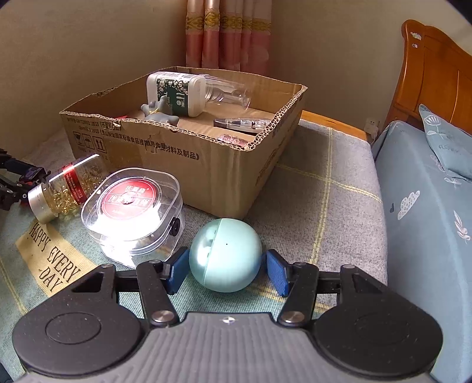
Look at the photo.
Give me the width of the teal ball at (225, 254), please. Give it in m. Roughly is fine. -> Approx. 0.04 m.
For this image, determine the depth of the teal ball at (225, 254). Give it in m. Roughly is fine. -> Approx. 0.12 m.
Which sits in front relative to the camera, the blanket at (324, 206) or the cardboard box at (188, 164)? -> The cardboard box.
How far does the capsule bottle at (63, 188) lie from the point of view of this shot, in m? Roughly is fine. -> Approx. 0.17 m.
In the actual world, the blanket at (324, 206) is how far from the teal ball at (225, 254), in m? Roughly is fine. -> Approx. 0.13 m.
